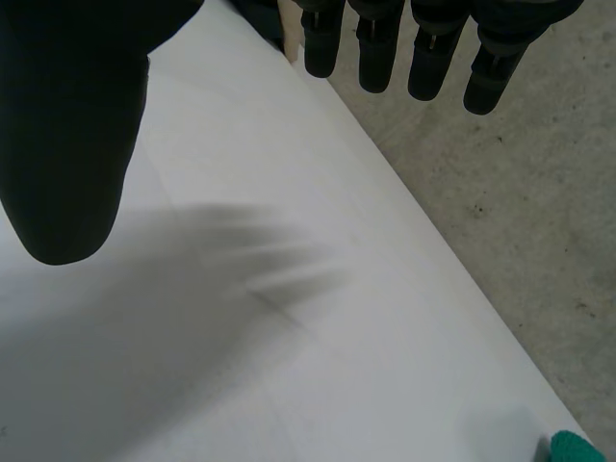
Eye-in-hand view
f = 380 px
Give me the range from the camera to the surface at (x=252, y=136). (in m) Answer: 0.349 m
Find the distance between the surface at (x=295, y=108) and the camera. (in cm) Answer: 49.2 cm
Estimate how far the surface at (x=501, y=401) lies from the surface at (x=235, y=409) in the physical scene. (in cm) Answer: 34.2 cm
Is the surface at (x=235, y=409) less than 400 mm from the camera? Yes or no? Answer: yes
